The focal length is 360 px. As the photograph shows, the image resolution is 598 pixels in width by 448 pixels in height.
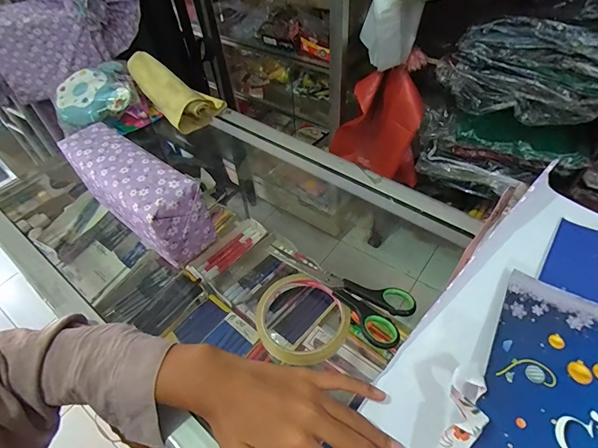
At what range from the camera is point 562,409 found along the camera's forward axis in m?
0.273

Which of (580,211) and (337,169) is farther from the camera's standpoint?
(337,169)

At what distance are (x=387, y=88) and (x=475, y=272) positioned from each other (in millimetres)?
885

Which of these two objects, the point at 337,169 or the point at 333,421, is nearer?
the point at 333,421

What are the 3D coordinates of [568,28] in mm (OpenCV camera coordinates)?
(584, -425, 778)

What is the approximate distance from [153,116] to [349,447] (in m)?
0.554

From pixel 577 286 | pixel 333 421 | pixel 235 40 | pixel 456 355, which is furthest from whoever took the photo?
pixel 235 40

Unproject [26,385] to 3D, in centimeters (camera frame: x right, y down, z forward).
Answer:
(-21.9, 12.9, 28.8)

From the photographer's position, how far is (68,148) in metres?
0.402

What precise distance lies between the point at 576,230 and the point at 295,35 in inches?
43.29

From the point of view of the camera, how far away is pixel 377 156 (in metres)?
1.250

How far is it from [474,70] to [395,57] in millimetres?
206

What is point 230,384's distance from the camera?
271 mm

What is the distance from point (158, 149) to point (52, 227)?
0.243 m

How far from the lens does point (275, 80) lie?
1563 millimetres

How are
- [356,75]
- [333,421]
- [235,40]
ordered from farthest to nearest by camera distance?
[235,40] → [356,75] → [333,421]

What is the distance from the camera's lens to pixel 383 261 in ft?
6.057

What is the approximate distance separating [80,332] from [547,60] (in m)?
1.033

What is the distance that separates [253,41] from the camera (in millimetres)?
1412

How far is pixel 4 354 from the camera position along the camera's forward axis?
0.960ft

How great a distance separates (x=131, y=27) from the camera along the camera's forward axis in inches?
26.68

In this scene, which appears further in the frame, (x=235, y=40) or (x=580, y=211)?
(x=235, y=40)

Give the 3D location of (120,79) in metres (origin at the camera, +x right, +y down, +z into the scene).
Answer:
(-0.291, -0.235, 0.583)
